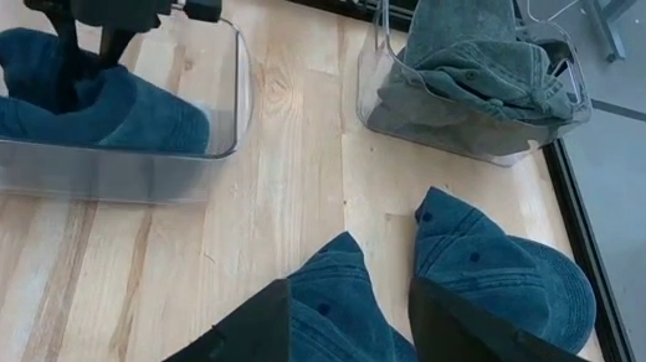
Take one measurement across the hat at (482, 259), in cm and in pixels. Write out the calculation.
Physical span ≈ 20.9 cm
Opposite edges: (419, 228), (594, 316)
Span in the image = √((594 − 419)² + (316 − 228)²) = 196 px
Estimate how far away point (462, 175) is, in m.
0.497
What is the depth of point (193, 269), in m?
0.357
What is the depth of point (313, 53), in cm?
51.5
